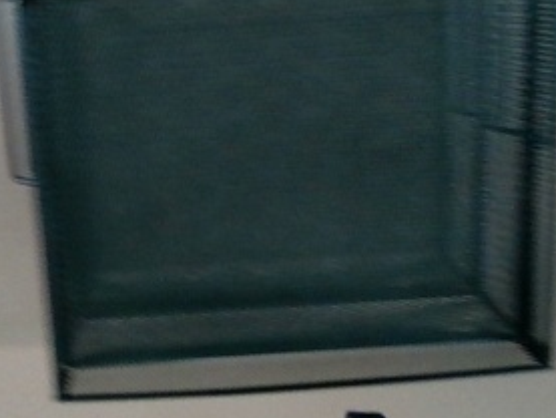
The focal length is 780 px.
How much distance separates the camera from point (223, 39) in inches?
19.09

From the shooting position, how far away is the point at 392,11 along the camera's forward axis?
48.7cm

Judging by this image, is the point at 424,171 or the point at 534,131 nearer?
the point at 534,131

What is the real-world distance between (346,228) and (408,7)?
147 mm

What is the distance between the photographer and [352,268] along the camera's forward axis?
0.532 meters

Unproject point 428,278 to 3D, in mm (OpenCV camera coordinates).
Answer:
(93, 43, 514)

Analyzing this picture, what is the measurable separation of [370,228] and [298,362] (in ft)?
0.494

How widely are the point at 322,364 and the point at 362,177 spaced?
157mm

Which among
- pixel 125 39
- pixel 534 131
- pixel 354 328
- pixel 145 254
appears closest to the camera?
pixel 534 131

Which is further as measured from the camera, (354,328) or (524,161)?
(354,328)

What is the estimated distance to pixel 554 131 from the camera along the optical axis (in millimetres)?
387

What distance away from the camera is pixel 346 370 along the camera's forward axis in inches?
15.65

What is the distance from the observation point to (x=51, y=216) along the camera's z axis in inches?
14.62

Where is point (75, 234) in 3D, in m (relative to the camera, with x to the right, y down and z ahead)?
(-0.129, 0.016, 0.485)

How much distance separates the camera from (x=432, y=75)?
0.503 m

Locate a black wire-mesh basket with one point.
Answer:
(282, 65)

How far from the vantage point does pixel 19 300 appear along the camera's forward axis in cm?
51.7

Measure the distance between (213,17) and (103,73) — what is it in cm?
7.8
